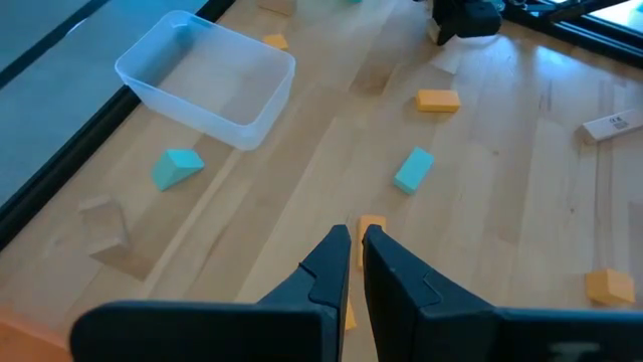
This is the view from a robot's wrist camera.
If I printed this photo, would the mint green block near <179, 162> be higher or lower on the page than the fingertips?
higher
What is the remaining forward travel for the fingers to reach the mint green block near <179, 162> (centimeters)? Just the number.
27.2
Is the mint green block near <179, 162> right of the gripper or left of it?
left
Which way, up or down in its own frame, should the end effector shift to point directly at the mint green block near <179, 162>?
down
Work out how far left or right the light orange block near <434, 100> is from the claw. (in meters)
right: 0.153
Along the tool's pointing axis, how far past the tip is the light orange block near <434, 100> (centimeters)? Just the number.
40.3
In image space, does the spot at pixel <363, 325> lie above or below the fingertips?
below
